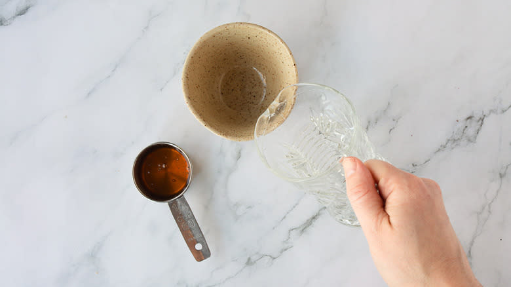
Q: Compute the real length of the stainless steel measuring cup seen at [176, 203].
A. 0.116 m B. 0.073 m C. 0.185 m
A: A.
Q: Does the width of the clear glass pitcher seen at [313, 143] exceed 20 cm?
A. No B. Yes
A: A.
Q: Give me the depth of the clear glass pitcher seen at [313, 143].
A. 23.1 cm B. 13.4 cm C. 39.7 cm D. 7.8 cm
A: C.
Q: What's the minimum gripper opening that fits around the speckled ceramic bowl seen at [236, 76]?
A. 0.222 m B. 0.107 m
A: B.
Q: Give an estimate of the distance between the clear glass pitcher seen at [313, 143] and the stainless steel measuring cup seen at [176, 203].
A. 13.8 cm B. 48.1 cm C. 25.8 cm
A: A.
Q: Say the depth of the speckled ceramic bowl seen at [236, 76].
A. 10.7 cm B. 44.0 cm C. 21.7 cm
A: B.
